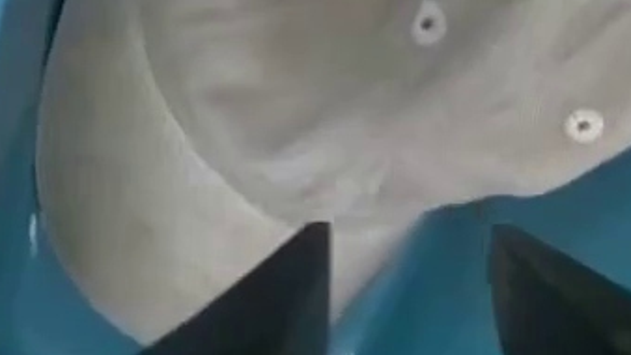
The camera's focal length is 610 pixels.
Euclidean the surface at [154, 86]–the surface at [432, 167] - 3 inches
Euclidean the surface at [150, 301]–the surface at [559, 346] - 6 inches
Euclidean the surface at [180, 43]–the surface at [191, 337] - 4 inches
